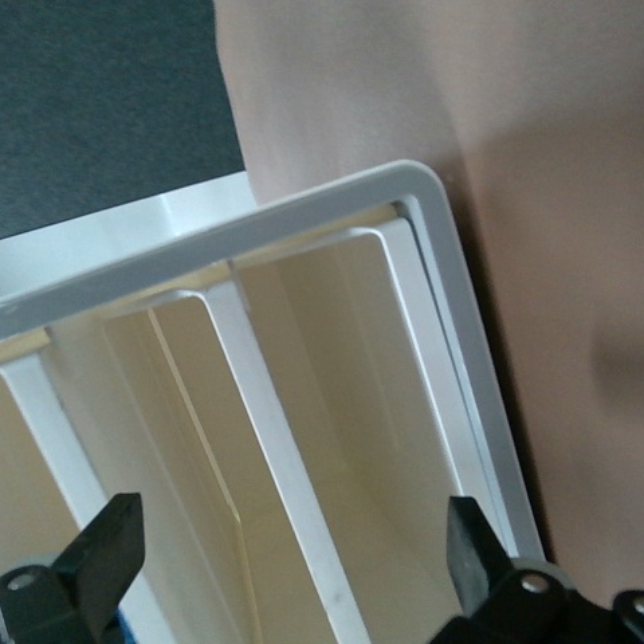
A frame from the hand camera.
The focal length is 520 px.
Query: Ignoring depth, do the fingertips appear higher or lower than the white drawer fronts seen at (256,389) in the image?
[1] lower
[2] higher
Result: 1
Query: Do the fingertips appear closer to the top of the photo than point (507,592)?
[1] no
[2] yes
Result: 2
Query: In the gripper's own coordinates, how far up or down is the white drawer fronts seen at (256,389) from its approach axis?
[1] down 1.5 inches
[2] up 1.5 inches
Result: 2
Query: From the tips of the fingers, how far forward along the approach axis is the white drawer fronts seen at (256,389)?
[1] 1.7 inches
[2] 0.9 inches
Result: 2
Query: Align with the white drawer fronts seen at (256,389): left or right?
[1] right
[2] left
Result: 2
